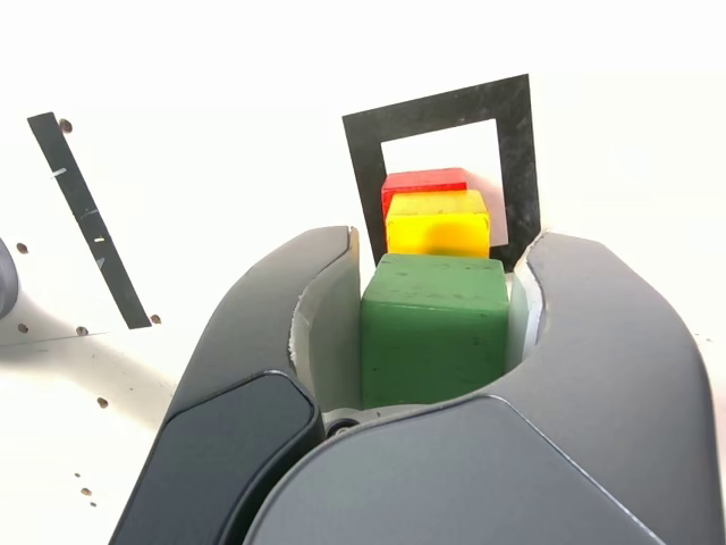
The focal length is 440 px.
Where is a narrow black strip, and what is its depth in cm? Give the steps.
Position in the image: (87, 223)
Edges: (40, 115), (143, 326)
Size in the image = √((143 - 40)² + (326 - 115)²) = 235 px
Physical size ≈ 14.9 cm
Distance from the camera = focal length × physical size / size in the image = 440 × 14.9 / 235 = 27.9 cm
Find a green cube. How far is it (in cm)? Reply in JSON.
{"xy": [435, 326], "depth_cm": 11.2}
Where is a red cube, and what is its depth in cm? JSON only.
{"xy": [422, 179], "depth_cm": 22.3}
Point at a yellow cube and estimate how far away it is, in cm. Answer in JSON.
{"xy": [439, 225], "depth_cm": 17.7}
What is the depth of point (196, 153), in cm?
26.2
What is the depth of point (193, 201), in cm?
27.4
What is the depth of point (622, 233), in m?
0.244
